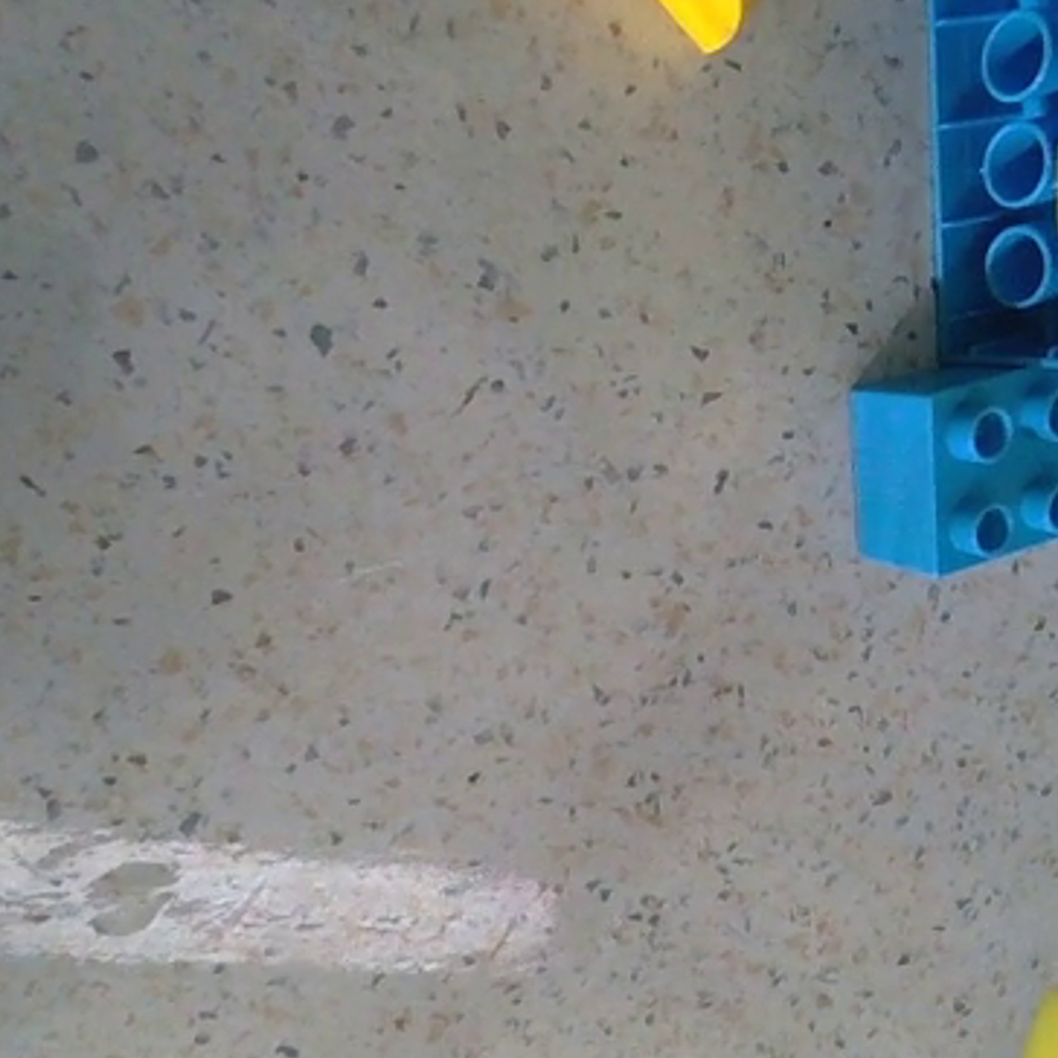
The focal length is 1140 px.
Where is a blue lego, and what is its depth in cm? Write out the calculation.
Location: (980, 463)
Edge pixels: (1030, 368), (1048, 538)
Span in pixels = sqrt((1048 - 1030)^2 + (538 - 368)^2) = 171 px
Physical span ≈ 2.9 cm
Depth = focal length * physical span / span in pixels = 1140 * 2.9 / 171 = 19.3 cm
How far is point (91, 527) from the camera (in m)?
0.156
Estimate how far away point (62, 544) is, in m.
0.155
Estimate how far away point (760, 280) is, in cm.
18.6
